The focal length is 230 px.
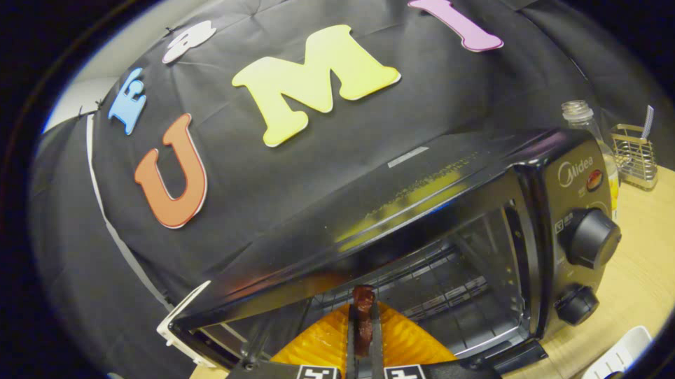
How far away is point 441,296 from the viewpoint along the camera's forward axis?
222 millimetres

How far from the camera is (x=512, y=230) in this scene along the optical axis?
0.092 meters

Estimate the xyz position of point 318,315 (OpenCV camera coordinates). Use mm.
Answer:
(-33, 215, 289)

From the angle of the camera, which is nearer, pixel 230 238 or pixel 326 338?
pixel 326 338

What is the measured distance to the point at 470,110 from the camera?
0.406m

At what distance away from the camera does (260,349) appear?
0.173m

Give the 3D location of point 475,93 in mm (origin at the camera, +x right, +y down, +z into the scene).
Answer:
(299, -262, 393)

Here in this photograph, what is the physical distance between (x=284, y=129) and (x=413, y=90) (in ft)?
0.948

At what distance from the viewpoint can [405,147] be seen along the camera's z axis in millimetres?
438

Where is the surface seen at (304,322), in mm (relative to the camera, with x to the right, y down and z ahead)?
(-53, 212, 264)

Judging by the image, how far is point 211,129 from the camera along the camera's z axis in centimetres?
47.8

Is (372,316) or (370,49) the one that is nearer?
(372,316)

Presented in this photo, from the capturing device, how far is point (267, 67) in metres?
0.449

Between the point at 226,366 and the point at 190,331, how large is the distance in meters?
0.058

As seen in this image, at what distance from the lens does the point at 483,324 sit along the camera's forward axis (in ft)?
0.472

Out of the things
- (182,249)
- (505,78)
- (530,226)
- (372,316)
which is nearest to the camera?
(530,226)

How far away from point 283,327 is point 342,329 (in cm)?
20.0

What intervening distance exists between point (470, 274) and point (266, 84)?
570mm

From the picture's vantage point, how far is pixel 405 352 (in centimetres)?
6.8

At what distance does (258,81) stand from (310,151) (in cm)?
24.7

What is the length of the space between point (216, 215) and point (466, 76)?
27.35 inches

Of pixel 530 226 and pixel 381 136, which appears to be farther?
pixel 381 136

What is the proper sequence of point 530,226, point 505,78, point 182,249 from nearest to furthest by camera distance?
point 530,226 → point 505,78 → point 182,249
